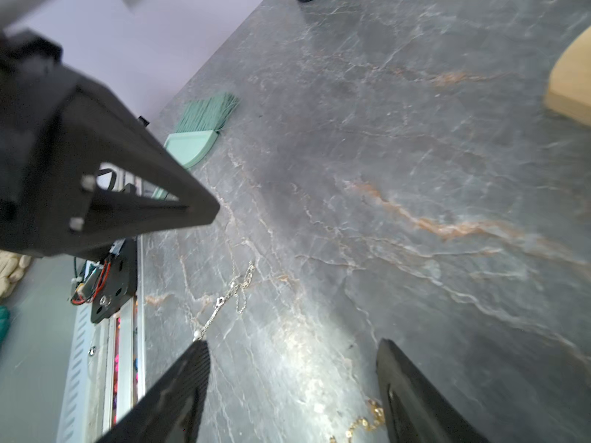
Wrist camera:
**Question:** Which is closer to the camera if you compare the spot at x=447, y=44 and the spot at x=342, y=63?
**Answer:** Looking at the spot at x=447, y=44 and the spot at x=342, y=63, the camera sits closer to the spot at x=447, y=44.

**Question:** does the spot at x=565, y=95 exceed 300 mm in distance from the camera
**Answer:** no

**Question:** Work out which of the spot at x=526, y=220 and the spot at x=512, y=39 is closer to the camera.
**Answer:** Comparing the spot at x=526, y=220 with the spot at x=512, y=39, the nearer to the camera is the spot at x=526, y=220.

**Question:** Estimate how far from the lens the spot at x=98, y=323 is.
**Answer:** Looking through the camera, the spot at x=98, y=323 is about 297 mm away.

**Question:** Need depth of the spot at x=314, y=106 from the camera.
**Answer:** From the lens, the spot at x=314, y=106 is about 251 mm away.

